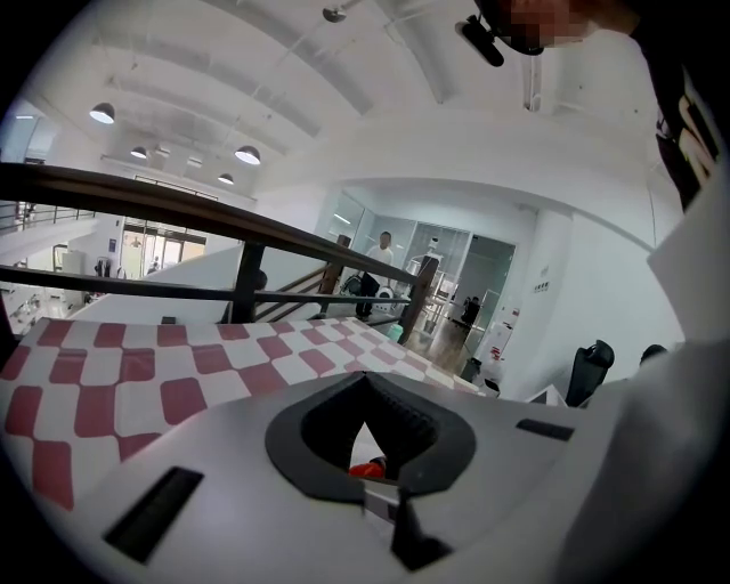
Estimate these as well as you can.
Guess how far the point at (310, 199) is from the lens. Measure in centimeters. 316.6 centimeters
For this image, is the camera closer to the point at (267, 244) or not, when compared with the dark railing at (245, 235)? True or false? false
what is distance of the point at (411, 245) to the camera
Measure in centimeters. 365.8 centimeters
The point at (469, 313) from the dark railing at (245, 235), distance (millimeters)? 4070 millimeters
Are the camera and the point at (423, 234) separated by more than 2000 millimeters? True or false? true
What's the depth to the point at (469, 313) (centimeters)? 340.8 centimeters
